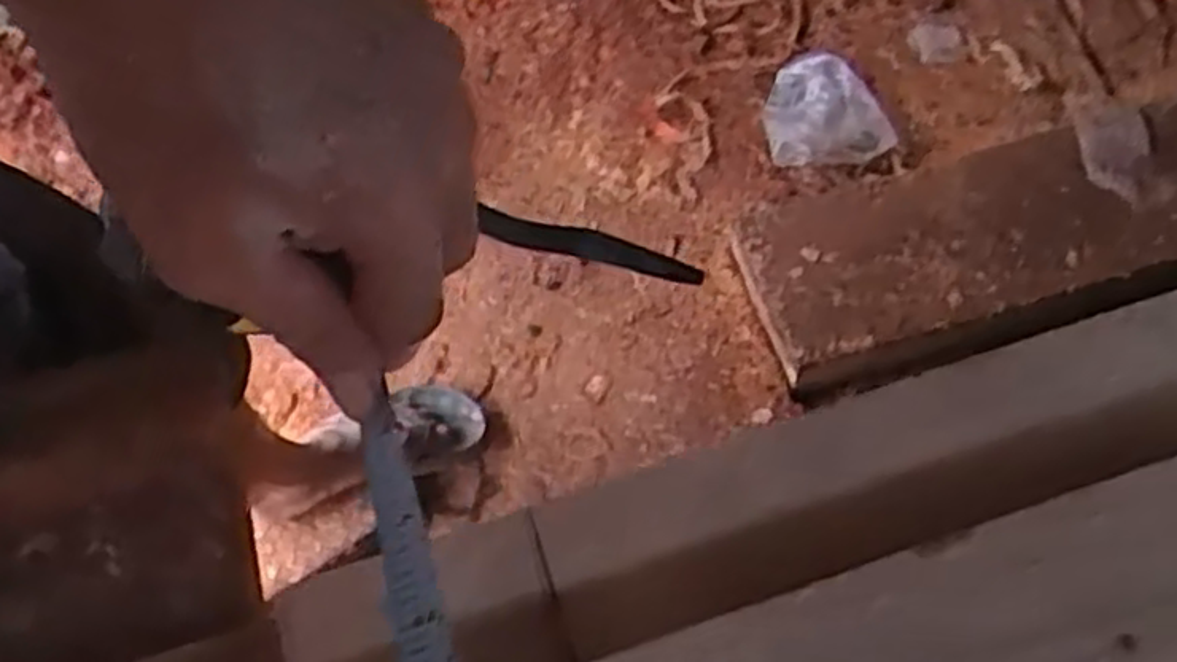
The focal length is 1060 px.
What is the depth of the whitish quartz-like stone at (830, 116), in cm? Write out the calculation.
Endpoints: (762, 123), (891, 123)
True span ≈ 17.2 cm
Apparent span = 891 - 762 = 129 px
Depth = focal length × true span / apparent span = 1060 × 17.2 / 129 = 141.3 cm
